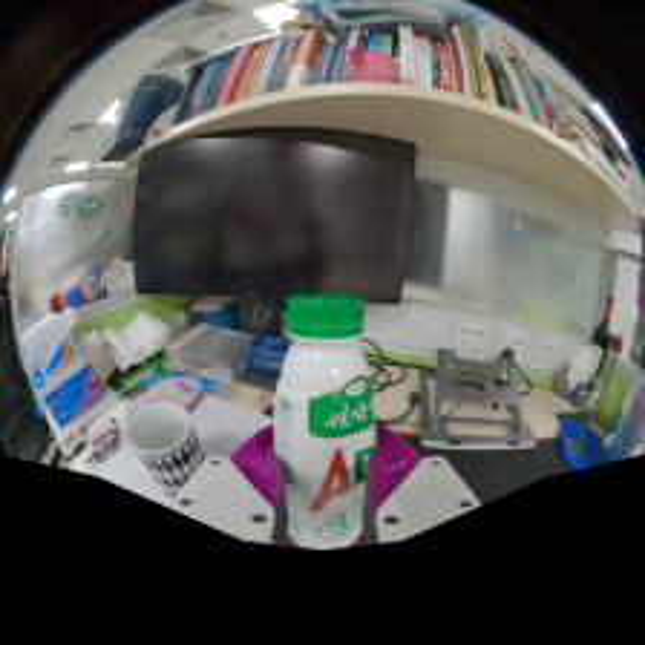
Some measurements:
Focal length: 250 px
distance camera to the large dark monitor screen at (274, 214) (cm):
41
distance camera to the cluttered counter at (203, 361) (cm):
42
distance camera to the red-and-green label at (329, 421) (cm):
10
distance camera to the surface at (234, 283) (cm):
45
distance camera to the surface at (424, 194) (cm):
45
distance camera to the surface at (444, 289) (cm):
51
